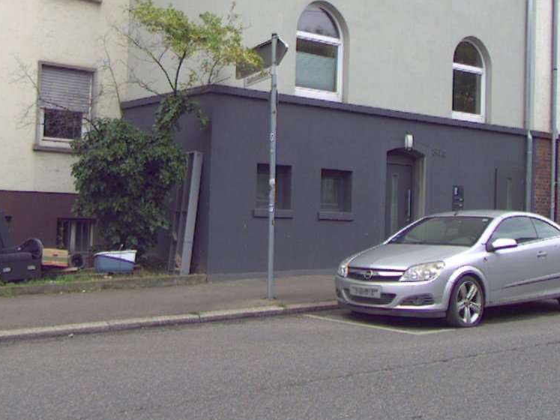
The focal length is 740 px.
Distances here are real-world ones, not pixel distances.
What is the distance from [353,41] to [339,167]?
2.31 metres

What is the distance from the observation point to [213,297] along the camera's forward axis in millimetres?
10200

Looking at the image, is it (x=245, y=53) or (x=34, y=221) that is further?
(x=34, y=221)

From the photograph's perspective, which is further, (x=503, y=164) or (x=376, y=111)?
(x=503, y=164)

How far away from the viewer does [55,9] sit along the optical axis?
13497 mm

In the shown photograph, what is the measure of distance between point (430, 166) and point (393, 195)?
103 centimetres

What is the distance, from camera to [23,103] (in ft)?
43.0

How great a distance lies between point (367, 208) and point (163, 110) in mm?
4993

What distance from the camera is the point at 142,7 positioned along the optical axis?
10012mm

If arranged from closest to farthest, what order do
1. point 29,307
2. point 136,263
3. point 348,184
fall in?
point 29,307 < point 136,263 < point 348,184

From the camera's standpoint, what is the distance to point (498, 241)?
1021cm

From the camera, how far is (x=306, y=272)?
13.4m

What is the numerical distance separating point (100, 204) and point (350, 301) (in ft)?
13.8

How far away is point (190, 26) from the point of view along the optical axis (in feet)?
35.1

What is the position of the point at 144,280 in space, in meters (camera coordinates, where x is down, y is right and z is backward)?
(1.06, -2.14, -11.48)

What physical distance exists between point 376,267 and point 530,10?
36.1ft

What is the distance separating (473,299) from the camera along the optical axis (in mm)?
9817

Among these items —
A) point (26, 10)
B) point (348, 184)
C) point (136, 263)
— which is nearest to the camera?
point (136, 263)

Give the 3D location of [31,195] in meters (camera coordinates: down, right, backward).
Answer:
(-0.25, -4.67, -13.32)

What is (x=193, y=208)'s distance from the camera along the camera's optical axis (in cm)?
1244

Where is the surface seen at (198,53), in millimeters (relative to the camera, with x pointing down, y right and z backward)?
(-2577, -1407, -12552)

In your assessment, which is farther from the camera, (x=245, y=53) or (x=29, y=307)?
(x=245, y=53)

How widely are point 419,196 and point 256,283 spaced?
5380 millimetres
